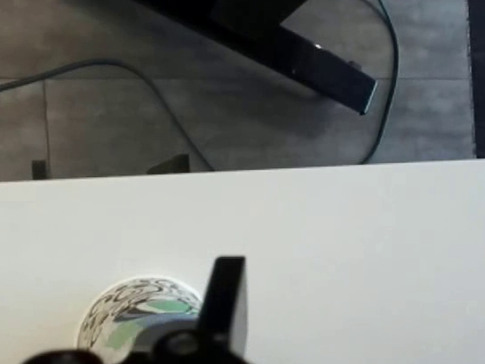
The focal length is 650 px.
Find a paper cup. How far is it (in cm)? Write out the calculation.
Location: (147, 307)
Edges: (77, 345), (189, 288)
Apparent size = √((189 − 77)² + (345 − 288)²) = 126 px
Physical size ≈ 7.5 cm
Distance = focal length × physical size ÷ apparent size = 650 × 7.5 ÷ 126 = 38.7 cm
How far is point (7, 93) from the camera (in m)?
1.177
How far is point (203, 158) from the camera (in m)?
1.289
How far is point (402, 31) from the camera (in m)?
1.457
